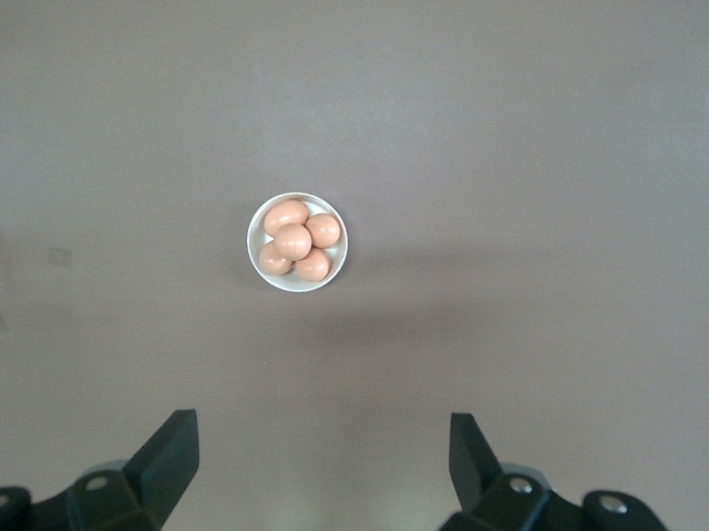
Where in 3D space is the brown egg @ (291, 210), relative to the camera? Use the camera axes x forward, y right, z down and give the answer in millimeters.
513, -78, -68
